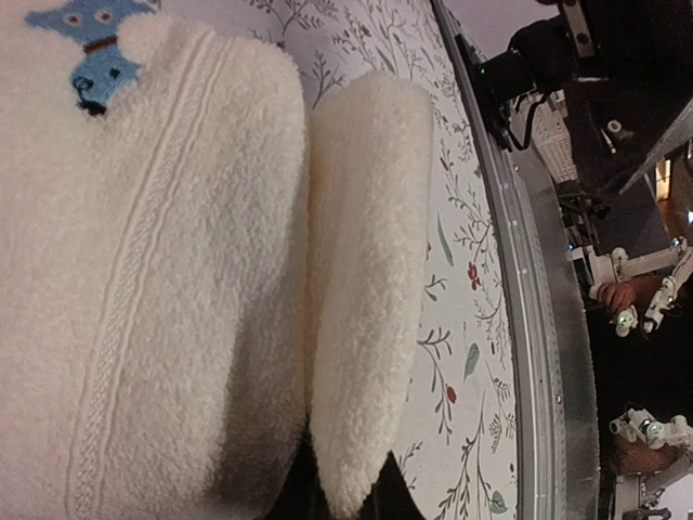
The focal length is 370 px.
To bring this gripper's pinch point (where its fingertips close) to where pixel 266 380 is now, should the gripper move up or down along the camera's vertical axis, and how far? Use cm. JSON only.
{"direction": "up", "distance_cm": 2.3}

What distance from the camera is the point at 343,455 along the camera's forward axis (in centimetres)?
6.2

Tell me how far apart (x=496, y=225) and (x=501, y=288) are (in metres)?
0.062

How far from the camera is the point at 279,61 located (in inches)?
3.70

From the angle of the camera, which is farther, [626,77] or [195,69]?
[626,77]

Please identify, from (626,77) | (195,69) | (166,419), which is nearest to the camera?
(166,419)

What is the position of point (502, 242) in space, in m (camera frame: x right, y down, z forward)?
(0.138, -0.011, 0.300)

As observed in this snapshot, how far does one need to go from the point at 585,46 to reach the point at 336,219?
15.4 centimetres

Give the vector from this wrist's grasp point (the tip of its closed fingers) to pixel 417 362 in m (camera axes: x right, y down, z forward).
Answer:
(0.032, -0.005, 0.060)

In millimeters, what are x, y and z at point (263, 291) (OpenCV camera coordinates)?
(-18, 9, 83)

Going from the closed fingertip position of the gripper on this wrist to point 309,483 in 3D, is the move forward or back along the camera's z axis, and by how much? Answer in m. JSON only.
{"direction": "back", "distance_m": 0.028}

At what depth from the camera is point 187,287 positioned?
72 mm

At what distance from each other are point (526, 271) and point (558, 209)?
0.509 m

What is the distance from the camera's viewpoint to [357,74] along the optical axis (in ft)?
0.627

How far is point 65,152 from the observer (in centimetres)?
6.0

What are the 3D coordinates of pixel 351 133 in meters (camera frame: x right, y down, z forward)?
(0.002, -0.031, 0.092)

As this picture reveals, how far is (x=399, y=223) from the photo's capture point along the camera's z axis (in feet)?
0.265

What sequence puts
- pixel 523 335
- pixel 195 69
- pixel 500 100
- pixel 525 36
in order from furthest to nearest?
1. pixel 500 100
2. pixel 525 36
3. pixel 523 335
4. pixel 195 69

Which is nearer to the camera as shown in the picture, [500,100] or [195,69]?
[195,69]

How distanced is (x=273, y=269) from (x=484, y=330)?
0.174 metres

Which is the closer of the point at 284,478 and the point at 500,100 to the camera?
the point at 284,478

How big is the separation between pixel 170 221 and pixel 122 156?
1.9 cm

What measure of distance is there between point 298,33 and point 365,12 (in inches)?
4.32

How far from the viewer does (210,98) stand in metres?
0.086

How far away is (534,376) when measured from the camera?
282mm

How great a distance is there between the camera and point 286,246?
3.49 inches

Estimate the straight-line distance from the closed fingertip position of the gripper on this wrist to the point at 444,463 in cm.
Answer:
8.6
